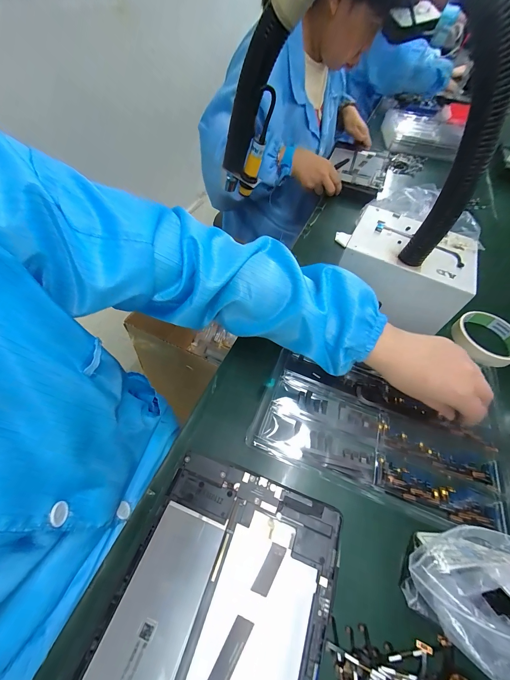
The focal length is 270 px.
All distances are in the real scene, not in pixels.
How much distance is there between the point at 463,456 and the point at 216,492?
0.882 ft

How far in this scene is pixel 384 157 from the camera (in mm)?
731

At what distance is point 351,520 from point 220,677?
14.8 centimetres

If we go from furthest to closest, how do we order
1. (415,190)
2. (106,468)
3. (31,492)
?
(415,190)
(106,468)
(31,492)

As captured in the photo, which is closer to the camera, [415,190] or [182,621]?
[182,621]

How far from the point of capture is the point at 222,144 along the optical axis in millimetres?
581

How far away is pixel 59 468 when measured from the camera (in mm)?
236

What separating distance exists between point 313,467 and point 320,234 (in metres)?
0.541

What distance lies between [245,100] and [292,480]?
0.409m

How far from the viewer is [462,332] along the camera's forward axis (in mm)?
385

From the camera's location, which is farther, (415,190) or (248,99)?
(415,190)

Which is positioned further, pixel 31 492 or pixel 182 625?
pixel 31 492

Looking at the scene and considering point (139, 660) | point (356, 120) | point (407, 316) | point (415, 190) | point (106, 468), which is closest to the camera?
point (139, 660)

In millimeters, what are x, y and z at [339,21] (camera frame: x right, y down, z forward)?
(149, -562, 475)

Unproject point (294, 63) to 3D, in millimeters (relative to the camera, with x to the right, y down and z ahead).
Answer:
(76, -536, 523)

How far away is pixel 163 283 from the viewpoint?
0.260 meters

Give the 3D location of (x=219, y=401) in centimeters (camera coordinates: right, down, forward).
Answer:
(-4.2, 7.2, 31.6)

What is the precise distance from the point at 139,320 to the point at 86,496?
369 mm

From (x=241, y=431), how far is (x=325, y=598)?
0.148m

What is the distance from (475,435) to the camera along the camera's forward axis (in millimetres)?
306

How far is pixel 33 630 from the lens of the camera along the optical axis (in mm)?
265

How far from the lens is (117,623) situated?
0.188 m

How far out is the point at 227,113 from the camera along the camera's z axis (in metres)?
0.571
